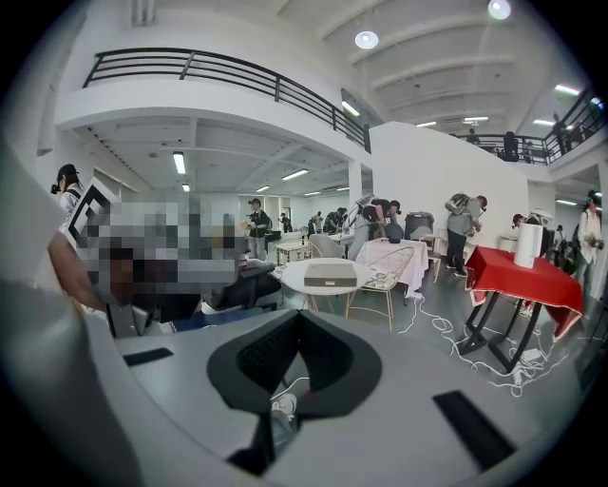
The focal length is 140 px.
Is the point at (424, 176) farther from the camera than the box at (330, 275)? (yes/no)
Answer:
Yes.
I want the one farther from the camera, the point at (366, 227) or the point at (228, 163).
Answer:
point at (228, 163)
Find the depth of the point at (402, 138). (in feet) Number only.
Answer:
9.1
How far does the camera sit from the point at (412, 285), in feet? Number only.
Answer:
3.9
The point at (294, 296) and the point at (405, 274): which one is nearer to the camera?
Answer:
point at (405, 274)
